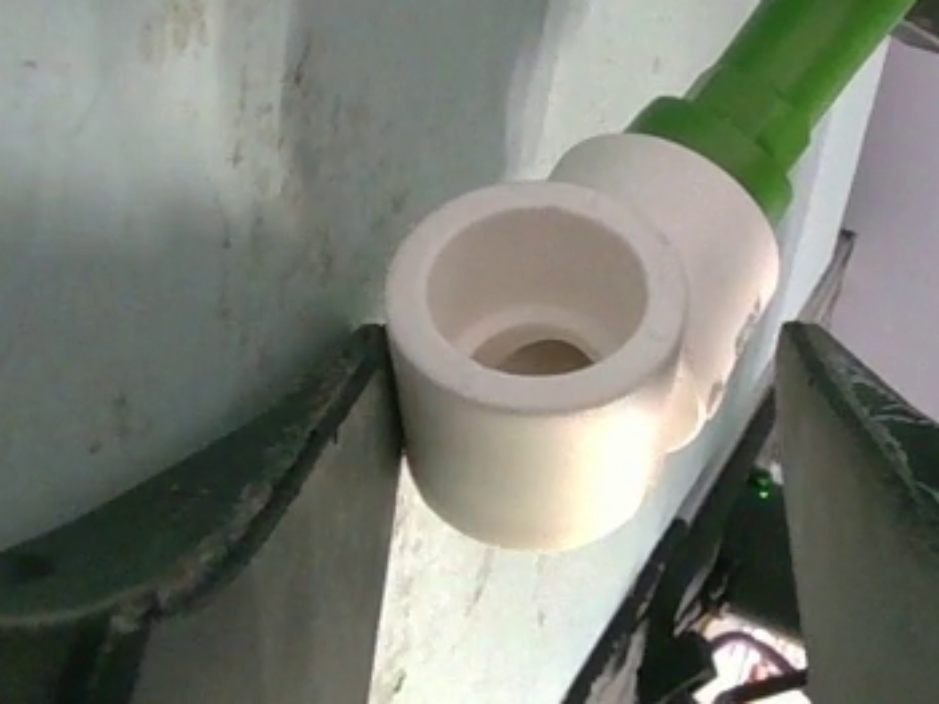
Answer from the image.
<question>I need the width of the white elbow fitting.</question>
<answer>Approximately 4.4 centimeters.</answer>
<question>the depth at the white elbow fitting?</question>
<answer>Roughly 14.8 centimeters.</answer>
